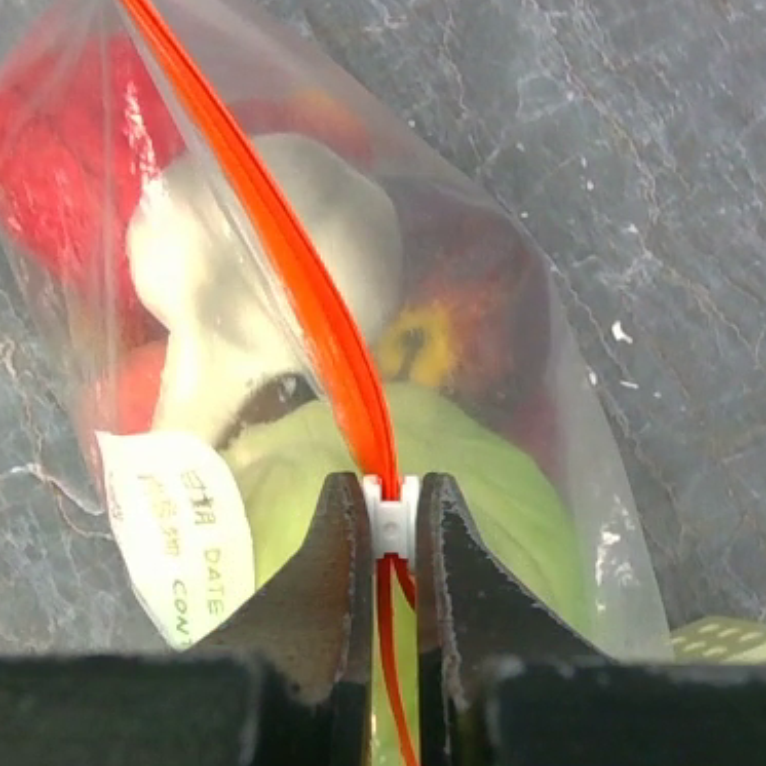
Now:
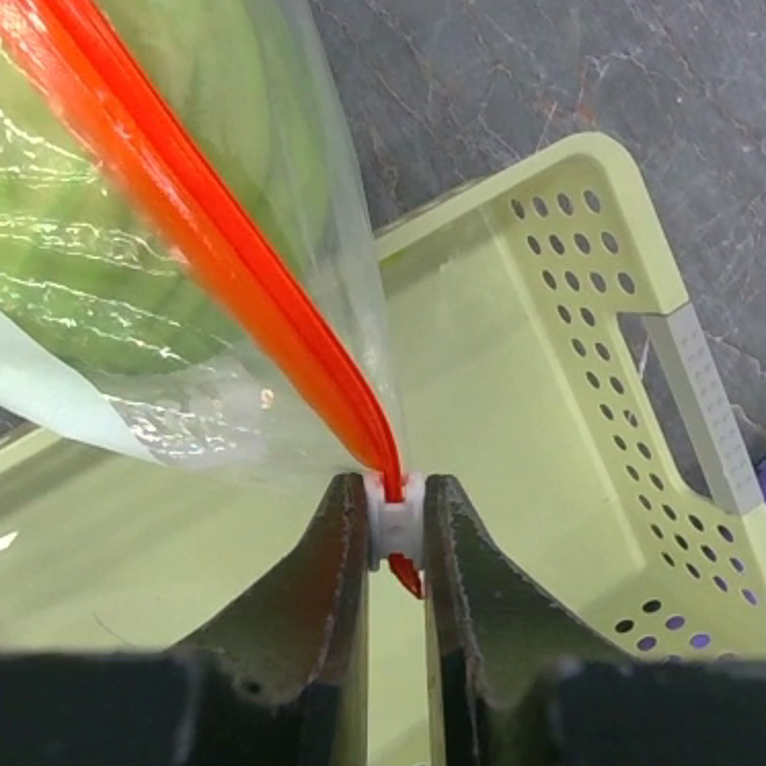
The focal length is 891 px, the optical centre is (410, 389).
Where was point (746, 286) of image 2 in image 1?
out of view
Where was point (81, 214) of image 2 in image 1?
hidden
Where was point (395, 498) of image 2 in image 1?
moved
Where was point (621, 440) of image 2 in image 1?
out of view
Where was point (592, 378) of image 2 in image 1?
out of view
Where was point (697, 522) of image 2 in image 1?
out of view
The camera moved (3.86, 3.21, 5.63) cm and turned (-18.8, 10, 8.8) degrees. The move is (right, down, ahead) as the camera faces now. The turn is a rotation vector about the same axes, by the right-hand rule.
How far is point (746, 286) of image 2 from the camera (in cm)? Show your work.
In image 1: out of view, so can't triangulate
Estimated depth ≈ 39.1 cm
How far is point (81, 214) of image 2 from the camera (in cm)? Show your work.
In image 1: hidden, so can't triangulate
Estimated depth ≈ 11.9 cm
